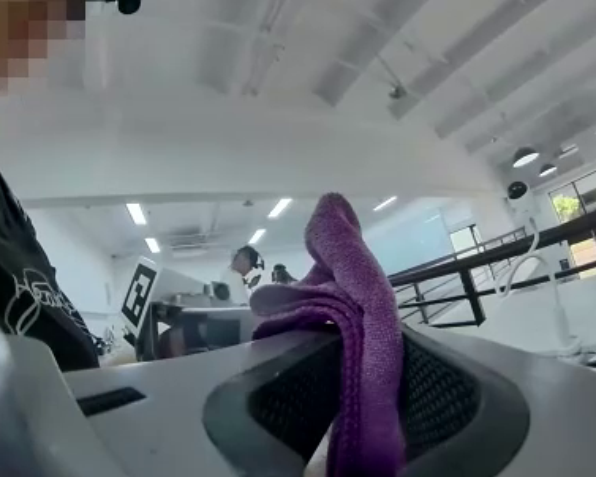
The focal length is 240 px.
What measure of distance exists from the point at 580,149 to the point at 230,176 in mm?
7780

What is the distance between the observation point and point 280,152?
2.956m

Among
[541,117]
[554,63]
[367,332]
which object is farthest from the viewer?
[541,117]

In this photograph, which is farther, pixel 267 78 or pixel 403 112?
pixel 403 112

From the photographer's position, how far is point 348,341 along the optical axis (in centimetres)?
10.0

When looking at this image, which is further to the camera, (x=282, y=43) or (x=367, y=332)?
(x=282, y=43)

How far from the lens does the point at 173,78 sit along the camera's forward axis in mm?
2289

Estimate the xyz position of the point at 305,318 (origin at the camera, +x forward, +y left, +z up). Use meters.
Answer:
(0.109, -0.003, -0.036)

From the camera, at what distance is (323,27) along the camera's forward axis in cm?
204.4

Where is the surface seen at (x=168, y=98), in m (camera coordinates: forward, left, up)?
(2.419, 1.542, 1.481)

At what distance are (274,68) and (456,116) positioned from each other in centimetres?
386.0

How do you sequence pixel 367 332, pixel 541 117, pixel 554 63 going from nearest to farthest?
pixel 367 332 → pixel 554 63 → pixel 541 117

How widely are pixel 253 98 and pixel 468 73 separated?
3536 mm

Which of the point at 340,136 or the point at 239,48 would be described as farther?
the point at 340,136

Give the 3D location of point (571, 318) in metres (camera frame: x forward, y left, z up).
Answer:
(0.410, -0.790, -0.288)

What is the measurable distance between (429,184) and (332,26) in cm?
337.7

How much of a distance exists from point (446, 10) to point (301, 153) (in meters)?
2.685

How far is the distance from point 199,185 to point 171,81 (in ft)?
4.004

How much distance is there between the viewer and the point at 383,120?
12.378ft

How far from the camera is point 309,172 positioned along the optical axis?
3.132 metres

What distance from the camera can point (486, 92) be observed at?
3.133 m

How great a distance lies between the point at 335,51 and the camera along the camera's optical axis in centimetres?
237.9

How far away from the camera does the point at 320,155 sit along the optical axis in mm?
3218
